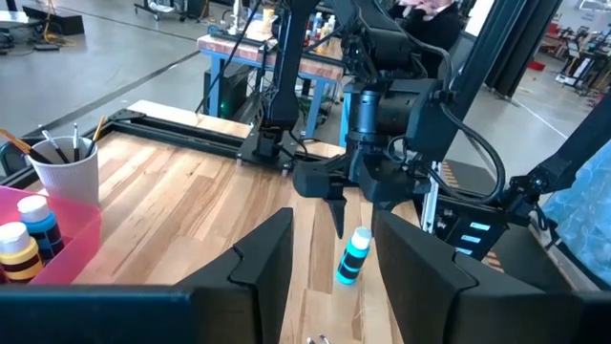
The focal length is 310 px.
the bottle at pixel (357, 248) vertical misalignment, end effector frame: 0.20 m down
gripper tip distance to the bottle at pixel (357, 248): 0.36 m
